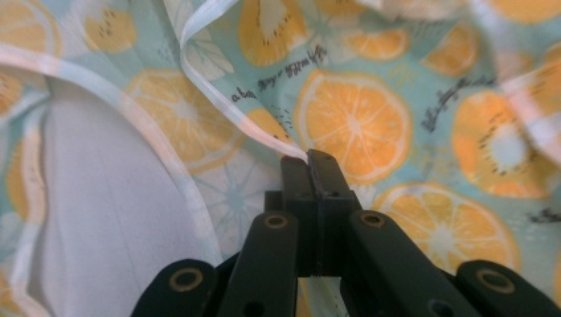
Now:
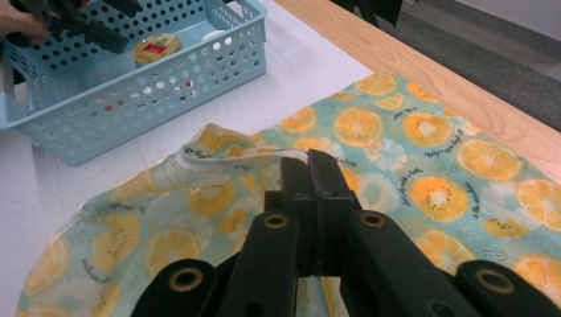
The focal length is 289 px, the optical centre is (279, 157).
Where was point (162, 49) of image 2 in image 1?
out of view
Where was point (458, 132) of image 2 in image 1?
out of view
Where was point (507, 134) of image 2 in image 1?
out of view
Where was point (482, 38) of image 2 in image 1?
out of view
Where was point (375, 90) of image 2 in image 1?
out of view
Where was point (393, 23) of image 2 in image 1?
out of view
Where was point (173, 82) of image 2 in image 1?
out of view
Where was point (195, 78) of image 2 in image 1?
out of view
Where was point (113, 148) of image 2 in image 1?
out of view
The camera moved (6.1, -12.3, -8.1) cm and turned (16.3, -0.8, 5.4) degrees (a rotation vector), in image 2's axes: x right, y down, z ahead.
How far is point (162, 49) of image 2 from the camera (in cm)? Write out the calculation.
Match in image 1: out of view, so can't triangulate
Depth by eye ≈ 40.7 cm
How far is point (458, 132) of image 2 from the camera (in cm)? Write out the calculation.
Match in image 1: out of view, so can't triangulate
Depth by eye ≈ 28.9 cm
